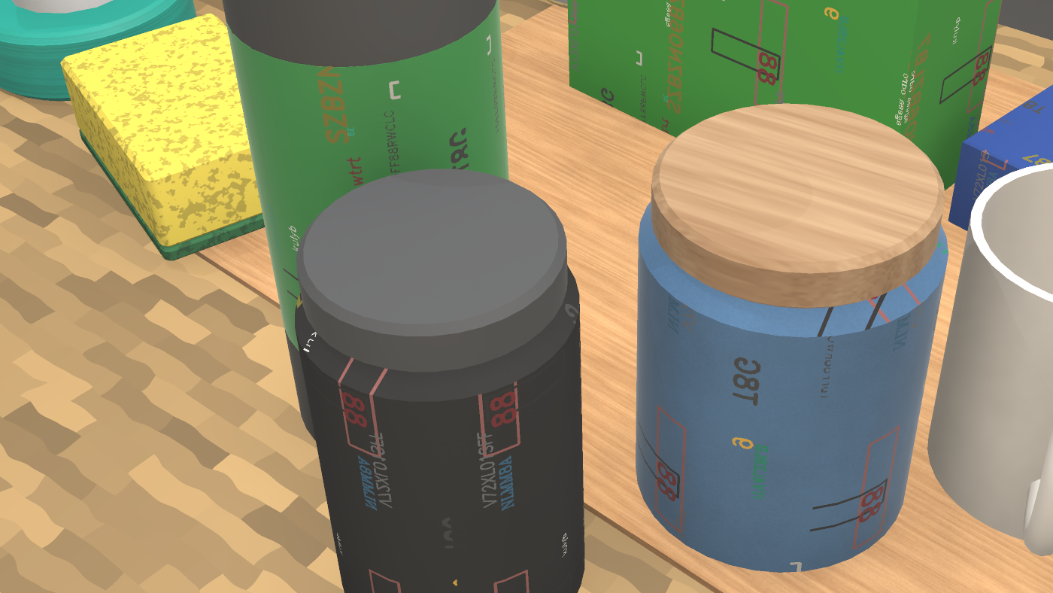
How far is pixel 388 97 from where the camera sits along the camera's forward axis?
1.262ft

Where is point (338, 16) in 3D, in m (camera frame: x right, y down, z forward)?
(-0.047, -0.070, 0.369)

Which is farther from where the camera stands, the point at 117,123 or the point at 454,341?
the point at 117,123

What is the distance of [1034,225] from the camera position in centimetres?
44.7

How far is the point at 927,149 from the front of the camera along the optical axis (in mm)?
549

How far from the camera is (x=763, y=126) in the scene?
408 mm

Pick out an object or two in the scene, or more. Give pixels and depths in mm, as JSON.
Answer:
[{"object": "jar", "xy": [784, 332], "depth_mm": 370}]

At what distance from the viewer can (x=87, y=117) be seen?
59.8 centimetres

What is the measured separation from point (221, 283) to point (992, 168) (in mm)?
290

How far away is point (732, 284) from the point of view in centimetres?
37.0

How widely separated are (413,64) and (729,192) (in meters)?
0.089

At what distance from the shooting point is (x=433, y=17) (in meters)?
0.377

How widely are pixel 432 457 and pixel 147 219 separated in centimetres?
24.8

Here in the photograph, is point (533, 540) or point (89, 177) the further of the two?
point (89, 177)

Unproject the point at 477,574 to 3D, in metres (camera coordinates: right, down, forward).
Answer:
(-0.013, 0.074, 0.388)

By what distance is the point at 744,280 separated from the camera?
0.367 meters

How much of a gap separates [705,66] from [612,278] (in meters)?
0.101

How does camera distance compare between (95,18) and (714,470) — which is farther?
(95,18)
